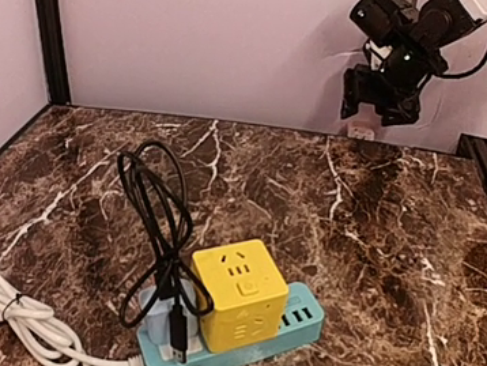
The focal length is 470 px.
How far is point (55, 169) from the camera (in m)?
0.608
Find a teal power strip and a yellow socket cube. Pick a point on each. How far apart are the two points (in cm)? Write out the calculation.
Teal power strip: pixel (304, 313), depth ≈ 39.6 cm
Yellow socket cube: pixel (240, 275), depth ≈ 34.5 cm
Gap in the image plane ≈ 6.9 cm
Depth gap = 39.6 − 34.5 = 5.1 cm
Straight-line distance = √(gap in the image plane² + depth gap²) = √(6.9² + 5.1²) = 8.6 cm
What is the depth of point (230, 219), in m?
0.535
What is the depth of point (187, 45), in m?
0.734
